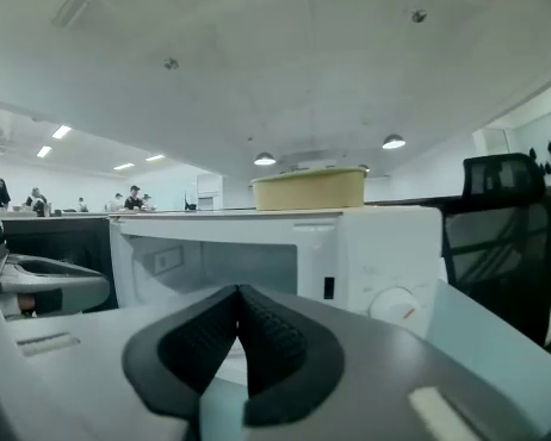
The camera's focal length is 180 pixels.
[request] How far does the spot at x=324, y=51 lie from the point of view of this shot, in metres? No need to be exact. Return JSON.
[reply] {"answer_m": 2.24}
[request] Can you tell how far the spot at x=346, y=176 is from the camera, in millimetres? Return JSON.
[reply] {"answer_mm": 211}
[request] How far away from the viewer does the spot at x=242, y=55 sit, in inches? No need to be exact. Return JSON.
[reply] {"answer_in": 86}
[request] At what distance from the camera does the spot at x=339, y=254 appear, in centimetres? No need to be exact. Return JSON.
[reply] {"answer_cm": 18}
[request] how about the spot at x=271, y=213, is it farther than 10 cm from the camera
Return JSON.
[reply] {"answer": true}
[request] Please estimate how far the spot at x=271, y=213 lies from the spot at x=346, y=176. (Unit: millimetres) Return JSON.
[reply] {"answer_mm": 102}
